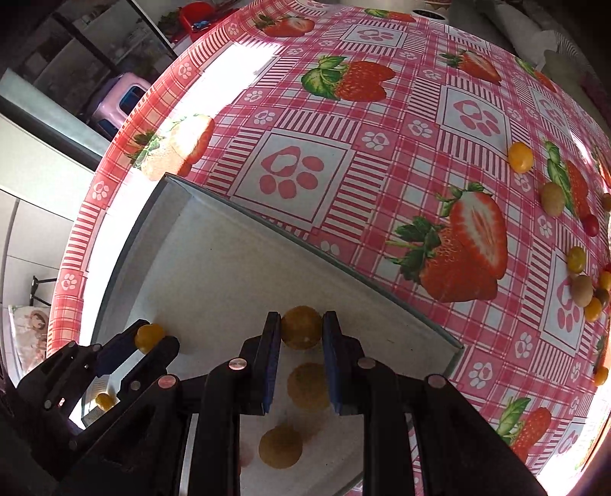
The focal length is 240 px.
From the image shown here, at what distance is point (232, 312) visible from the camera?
141 mm

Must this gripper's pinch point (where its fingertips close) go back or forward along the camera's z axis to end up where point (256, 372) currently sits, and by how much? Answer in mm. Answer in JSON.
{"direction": "back", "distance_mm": 57}

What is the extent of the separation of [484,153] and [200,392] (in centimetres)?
22.4

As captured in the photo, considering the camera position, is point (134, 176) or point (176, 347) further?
point (134, 176)

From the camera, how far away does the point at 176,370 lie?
0.14m

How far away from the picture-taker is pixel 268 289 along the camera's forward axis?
0.14 meters

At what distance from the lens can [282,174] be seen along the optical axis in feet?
0.52

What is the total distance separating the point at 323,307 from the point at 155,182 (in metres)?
0.18

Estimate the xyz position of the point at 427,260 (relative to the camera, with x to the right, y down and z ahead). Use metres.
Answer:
(0.076, 0.000, 0.124)

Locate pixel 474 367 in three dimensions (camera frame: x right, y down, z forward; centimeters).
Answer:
(10.7, 6.6, 10.3)

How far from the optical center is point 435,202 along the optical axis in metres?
0.13

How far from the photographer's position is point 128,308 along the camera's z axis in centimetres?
16.0

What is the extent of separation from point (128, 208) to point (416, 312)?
0.24 meters

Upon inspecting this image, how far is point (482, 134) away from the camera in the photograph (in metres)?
0.13

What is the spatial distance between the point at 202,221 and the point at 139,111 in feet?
0.43

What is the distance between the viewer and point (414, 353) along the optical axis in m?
0.11

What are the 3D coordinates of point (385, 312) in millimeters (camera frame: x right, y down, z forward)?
(47, 28, 119)

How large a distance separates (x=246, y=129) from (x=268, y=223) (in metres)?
0.12

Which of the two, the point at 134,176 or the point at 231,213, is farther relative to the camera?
the point at 134,176

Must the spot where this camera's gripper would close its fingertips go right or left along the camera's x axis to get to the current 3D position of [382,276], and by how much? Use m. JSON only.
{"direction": "right", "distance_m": 0.046}

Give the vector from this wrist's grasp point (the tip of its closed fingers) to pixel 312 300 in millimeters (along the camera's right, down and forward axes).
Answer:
(6, -14, 2)

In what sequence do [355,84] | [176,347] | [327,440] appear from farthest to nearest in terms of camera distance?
[355,84] > [176,347] > [327,440]

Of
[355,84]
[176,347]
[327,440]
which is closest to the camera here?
[327,440]

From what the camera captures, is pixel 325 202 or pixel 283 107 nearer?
pixel 325 202

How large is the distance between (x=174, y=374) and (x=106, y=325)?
0.08 metres

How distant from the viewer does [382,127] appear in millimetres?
147

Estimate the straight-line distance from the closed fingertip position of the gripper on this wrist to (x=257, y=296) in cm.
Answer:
3.2
